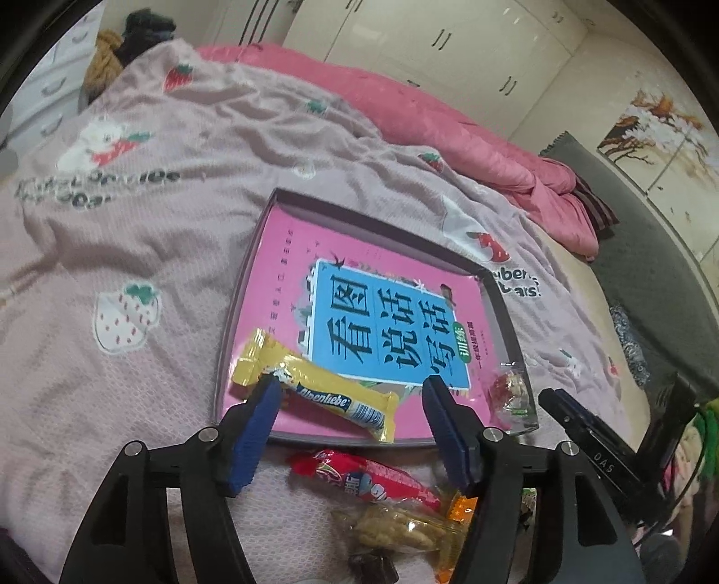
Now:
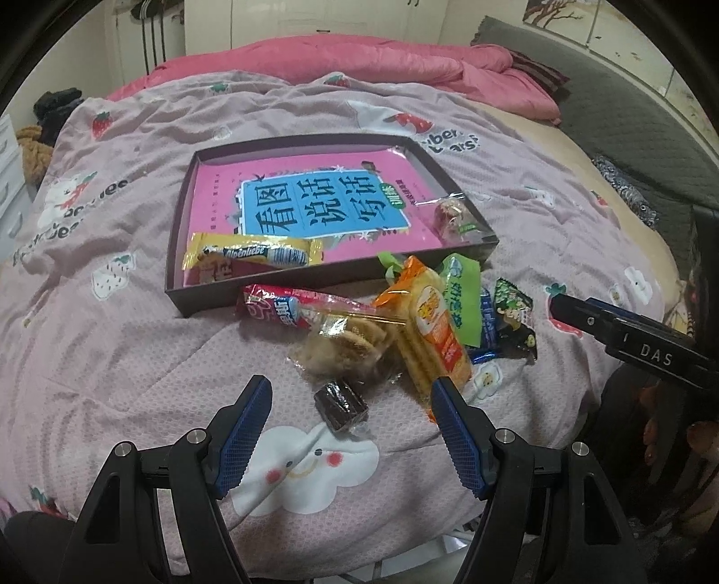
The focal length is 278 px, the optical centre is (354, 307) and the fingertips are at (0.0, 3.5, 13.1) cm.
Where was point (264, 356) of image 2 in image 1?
[309, 510]
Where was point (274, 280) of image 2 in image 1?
[350, 449]
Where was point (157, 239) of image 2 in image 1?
[197, 297]
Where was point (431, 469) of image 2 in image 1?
out of view
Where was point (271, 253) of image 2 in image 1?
[352, 409]
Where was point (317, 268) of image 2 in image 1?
[397, 448]
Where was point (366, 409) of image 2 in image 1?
[398, 578]
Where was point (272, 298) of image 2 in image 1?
[346, 474]
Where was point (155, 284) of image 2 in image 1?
[183, 371]
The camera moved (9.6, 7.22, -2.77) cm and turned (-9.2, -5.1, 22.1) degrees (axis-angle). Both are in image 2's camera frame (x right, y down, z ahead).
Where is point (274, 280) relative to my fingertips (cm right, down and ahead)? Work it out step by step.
Match in image 1: (350, 449)
Lens distortion: small
Corrected for the turn = (350, 449) rotated by (9.2, 5.1, -22.1) degrees = (416, 386)
Parallax in x = 416 − 274 = 142 px
Pixels from centre = 416 − 354 = 62 px
Depth = (focal length × move right − pixels from centre × move ahead) ÷ parallax = (278 × 9.6 − 62 × (-2.77)) ÷ 142 = (2668.8 − (-171.74)) ÷ 142 = 2840.54 ÷ 142 = 20.0 cm
Right of the camera ≈ -5.9 cm
Down from the camera ≈ -2.0 cm
Offset = (right, down, depth) − fingertips = (-5.9, -2.0, 20.0) − (0.0, 3.5, 13.1) = (-5.9, -5.5, 6.9) cm
Between the fingers? no
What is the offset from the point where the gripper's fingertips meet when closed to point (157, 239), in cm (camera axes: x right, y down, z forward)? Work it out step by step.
Match in image 1: (197, 297)
Lens distortion: too large to triangulate
Depth ≈ 22.1 cm
Right of the camera ≈ -19.6 cm
Down from the camera ≈ -6.9 cm
Offset = (right, down, depth) − fingertips = (-19.6, -6.9, 22.1) − (0.0, 3.5, 13.1) = (-19.6, -10.4, 9.0) cm
Between the fingers? no
